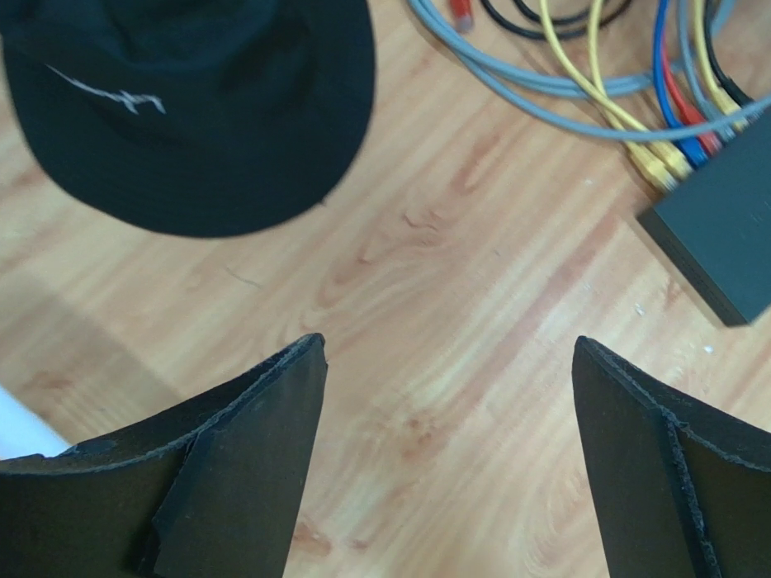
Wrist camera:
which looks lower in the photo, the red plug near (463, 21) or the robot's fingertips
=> the robot's fingertips
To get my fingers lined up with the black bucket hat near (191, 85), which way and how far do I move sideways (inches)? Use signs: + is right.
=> -5.0
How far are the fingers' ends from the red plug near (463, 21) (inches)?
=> 12.5
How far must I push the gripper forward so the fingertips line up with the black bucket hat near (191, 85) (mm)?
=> 159
